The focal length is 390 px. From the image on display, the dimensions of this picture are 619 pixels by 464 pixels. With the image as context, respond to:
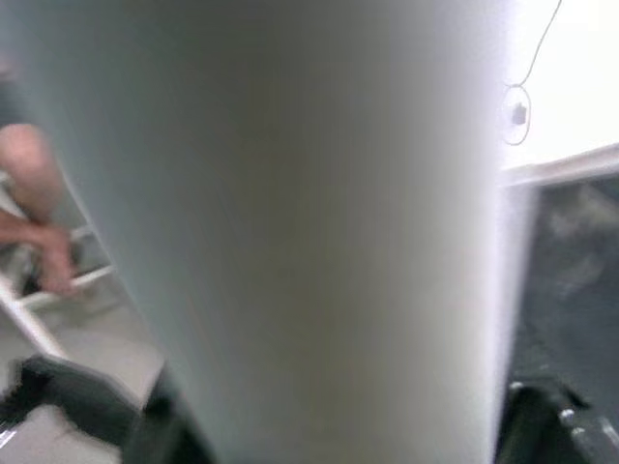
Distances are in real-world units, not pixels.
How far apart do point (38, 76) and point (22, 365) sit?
143 mm

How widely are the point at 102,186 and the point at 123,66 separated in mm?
14

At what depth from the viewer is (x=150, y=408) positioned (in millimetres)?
65

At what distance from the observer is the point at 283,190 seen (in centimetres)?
4.1

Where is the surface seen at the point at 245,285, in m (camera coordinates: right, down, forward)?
(-0.008, 0.007, 0.047)

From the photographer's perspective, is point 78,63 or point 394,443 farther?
point 394,443

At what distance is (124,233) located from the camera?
4.7 centimetres

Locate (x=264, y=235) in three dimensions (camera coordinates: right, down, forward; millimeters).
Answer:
(-5, 1, 44)

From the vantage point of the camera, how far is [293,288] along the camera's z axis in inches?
1.84

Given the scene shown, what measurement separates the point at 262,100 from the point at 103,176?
2.0 cm

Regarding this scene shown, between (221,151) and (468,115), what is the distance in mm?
25

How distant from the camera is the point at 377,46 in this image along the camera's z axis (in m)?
0.037

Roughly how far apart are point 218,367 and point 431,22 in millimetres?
49

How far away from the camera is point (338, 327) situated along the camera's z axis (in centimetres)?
4.9

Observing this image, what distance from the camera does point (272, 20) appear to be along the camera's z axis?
3.5 cm

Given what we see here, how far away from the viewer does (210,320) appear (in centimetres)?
5.0

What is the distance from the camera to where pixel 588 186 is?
1.201 feet

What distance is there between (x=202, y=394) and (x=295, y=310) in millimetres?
24

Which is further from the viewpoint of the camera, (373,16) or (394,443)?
(394,443)

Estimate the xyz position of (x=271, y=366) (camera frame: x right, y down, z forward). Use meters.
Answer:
(-0.006, 0.019, 0.053)

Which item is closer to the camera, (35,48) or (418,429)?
(35,48)
